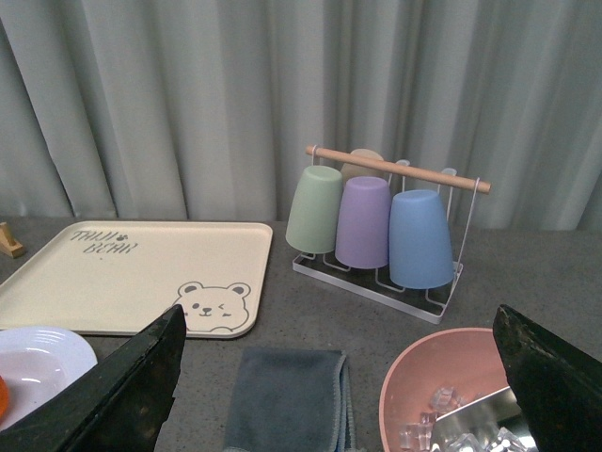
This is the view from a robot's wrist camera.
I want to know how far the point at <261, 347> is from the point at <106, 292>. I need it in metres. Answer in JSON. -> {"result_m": 0.267}
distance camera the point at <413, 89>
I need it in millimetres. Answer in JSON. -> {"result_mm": 633}
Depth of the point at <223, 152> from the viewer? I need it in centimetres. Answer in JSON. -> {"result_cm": 65.6}
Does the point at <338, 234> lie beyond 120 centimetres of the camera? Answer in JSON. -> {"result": false}
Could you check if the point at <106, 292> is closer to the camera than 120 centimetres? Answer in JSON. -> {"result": true}
